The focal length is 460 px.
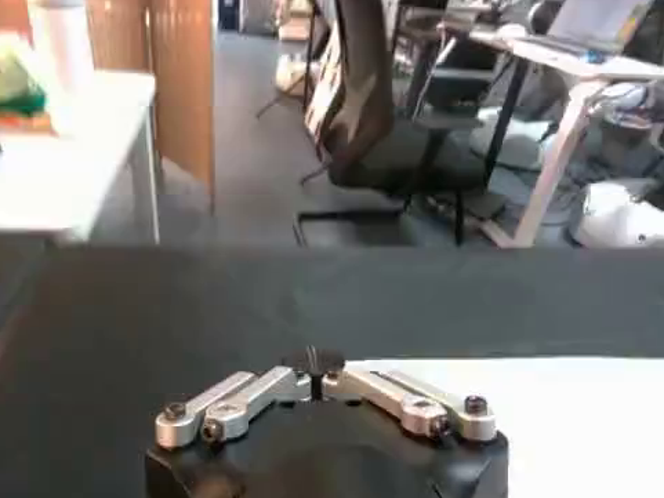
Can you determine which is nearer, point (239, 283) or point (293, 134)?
point (239, 283)

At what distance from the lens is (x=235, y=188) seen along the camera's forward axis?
2305 millimetres

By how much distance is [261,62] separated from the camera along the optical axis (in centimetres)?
448.8

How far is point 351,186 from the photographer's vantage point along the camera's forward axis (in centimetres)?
158.8

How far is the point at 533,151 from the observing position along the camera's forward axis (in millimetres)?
2678

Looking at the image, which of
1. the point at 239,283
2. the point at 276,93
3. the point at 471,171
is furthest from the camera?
the point at 276,93

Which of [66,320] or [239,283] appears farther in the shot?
[239,283]

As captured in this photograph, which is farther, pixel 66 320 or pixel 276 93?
pixel 276 93

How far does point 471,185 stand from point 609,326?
123.1 centimetres

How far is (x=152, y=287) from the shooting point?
1.196 feet

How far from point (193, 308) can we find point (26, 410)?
130mm

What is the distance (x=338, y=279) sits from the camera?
16.04 inches

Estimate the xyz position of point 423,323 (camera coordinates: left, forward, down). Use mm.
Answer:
(-72, 375, 60)

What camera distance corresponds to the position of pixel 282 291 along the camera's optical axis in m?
0.384

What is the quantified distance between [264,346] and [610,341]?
0.907 ft

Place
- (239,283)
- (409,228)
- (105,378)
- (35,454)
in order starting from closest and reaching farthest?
(35,454) < (105,378) < (239,283) < (409,228)

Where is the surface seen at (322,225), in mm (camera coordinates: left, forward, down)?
(48, 2097, -107)

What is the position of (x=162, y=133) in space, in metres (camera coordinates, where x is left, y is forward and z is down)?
(0.856, 2.224, -0.584)

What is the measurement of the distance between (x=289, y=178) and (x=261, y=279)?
2.113 m

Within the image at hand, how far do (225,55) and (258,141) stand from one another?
88.25 inches

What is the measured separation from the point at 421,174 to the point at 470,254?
1.040m

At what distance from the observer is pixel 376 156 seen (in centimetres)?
147.3

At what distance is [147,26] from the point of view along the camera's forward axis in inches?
76.85
